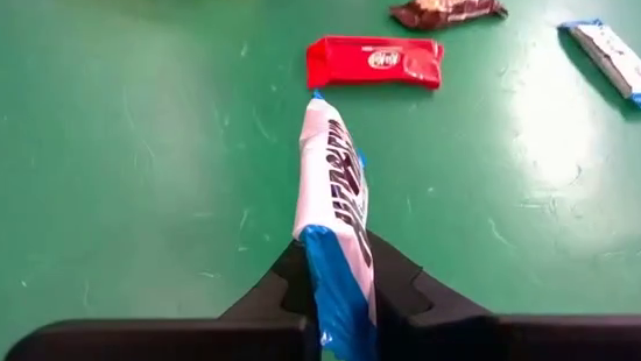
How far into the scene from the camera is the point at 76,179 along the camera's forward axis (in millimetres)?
167

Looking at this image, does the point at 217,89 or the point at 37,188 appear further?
the point at 217,89

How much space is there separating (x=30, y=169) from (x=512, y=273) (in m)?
0.23

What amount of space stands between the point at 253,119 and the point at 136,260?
0.09 metres

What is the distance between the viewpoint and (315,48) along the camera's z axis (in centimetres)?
23.2

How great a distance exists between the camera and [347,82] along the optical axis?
0.22 metres

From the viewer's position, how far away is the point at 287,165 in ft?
0.62

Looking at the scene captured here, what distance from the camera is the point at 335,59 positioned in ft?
0.74

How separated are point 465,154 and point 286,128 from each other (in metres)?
0.10

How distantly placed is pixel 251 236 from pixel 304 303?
0.357ft

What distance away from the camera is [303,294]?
0.210 ft

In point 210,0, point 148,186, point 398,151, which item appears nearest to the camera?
point 148,186

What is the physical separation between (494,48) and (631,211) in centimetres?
14.1

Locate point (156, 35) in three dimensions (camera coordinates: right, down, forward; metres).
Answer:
(-0.104, -0.092, 0.231)

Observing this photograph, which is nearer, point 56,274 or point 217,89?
point 56,274

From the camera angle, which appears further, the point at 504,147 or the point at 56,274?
the point at 504,147

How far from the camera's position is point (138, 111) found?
195 mm

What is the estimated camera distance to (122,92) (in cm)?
20.0

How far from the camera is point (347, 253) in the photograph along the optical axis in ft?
0.24

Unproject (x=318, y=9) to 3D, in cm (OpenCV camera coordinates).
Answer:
(-0.2, -12.6, 27.4)

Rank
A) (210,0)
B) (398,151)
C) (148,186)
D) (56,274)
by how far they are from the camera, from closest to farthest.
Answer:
1. (56,274)
2. (148,186)
3. (398,151)
4. (210,0)

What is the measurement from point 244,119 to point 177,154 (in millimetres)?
41

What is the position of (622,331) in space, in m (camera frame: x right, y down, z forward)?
(0.028, 0.014, 0.035)
